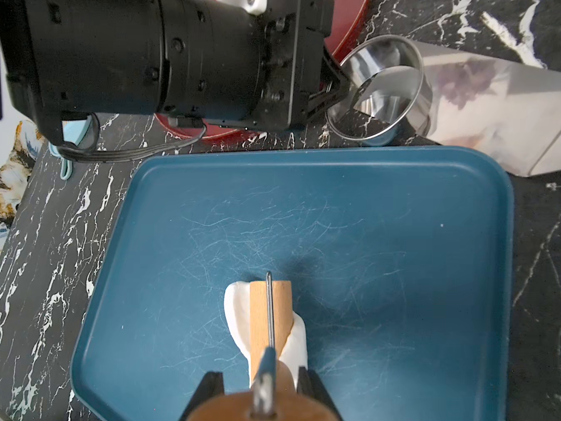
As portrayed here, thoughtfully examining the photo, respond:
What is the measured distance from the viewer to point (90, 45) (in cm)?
11.9

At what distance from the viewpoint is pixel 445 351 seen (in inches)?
6.85

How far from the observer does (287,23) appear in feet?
0.501

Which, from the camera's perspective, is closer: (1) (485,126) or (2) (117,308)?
(1) (485,126)

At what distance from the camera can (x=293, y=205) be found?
0.254m

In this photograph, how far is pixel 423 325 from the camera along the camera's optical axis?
183 millimetres

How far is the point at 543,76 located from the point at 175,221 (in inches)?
13.14

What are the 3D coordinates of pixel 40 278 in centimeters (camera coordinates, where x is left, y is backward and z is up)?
(37.9, -41.0, -10.0)

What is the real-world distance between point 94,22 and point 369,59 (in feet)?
0.735

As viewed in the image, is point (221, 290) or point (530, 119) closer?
point (530, 119)

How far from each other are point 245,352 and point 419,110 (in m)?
0.216

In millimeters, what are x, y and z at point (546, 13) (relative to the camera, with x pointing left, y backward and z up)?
(-190, -222, 131)

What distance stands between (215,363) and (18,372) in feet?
1.160

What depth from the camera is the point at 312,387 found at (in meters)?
0.087

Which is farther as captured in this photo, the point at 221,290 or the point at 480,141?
the point at 221,290

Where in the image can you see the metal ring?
(405, 80)

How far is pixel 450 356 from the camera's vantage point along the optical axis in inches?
6.79

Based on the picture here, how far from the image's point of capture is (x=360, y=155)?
240mm
